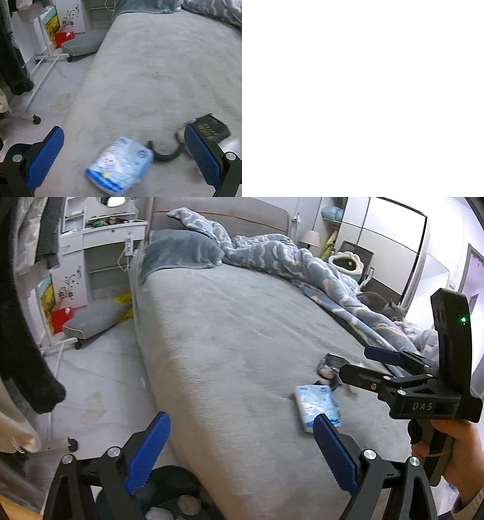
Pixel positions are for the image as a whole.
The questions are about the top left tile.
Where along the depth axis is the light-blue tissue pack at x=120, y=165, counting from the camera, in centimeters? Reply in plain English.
The estimated depth of the light-blue tissue pack at x=120, y=165 from the camera is 17.5 cm.
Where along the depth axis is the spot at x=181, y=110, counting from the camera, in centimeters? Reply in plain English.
The estimated depth of the spot at x=181, y=110 from the camera is 24.4 cm.
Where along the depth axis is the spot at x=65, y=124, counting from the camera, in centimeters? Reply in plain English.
The estimated depth of the spot at x=65, y=124 from the camera is 26.5 cm.
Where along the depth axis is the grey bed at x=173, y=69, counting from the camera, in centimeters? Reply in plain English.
The estimated depth of the grey bed at x=173, y=69 from the camera is 32.6 cm.
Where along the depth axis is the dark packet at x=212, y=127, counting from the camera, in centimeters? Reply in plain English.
The estimated depth of the dark packet at x=212, y=127 from the camera is 19.3 cm.
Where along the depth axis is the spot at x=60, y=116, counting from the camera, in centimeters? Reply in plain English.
The estimated depth of the spot at x=60, y=116 from the camera is 82.2 cm.
